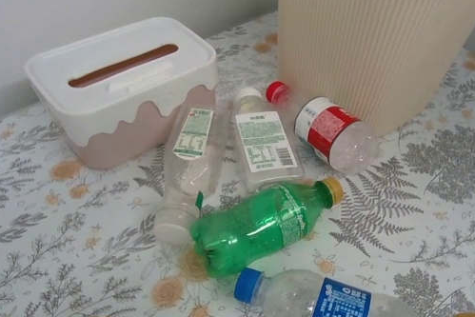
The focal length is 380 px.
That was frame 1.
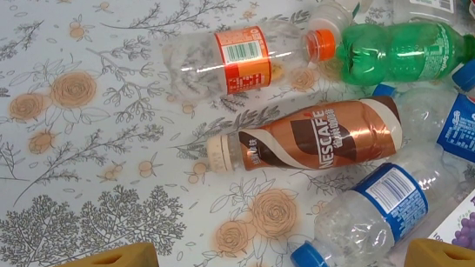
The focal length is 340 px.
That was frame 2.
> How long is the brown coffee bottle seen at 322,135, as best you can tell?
160 mm
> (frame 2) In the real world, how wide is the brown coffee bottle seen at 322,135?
50 mm
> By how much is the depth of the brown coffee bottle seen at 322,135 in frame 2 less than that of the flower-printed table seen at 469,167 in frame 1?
213 mm
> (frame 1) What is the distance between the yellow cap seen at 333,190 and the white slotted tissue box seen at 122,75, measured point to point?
260 mm
